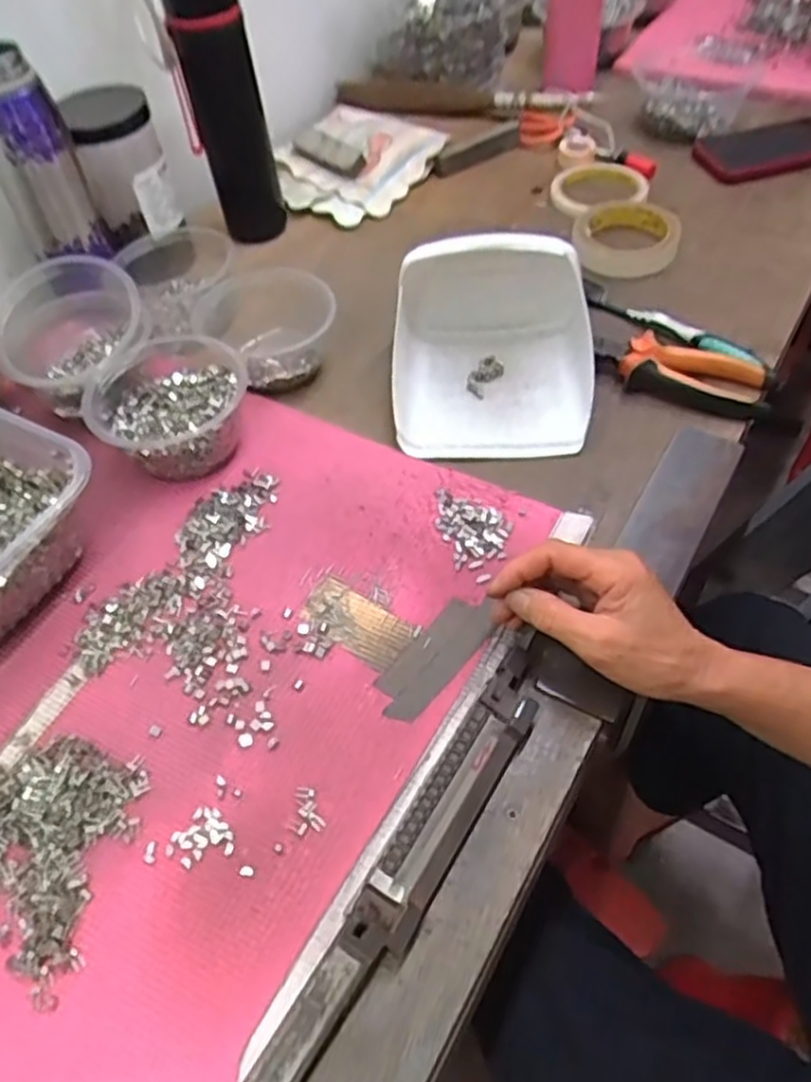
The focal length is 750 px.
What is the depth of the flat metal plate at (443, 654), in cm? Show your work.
Edges: (490, 600), (386, 716)
True size ≈ 9.6 cm
Size in the image = sqrt((490 - 386)^2 + (716 - 600)^2) = 156 px
Distance from the camera = focal length * true size / size in the image = 750 * 9.6 / 156 = 46.2 cm
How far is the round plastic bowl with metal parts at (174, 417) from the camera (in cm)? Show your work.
Edges: (81, 407), (241, 407)
True size ≈ 12.2 cm
Size in the image = 241 - 81 = 160 px
Distance from the camera = focal length * true size / size in the image = 750 * 12.2 / 160 = 57.2 cm
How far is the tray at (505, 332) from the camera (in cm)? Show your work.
Edges: (492, 233), (492, 460)
True size ≈ 17.5 cm
Size in the image = 460 - 233 = 227 px
Distance from the camera = focal length * true size / size in the image = 750 * 17.5 / 227 = 57.8 cm
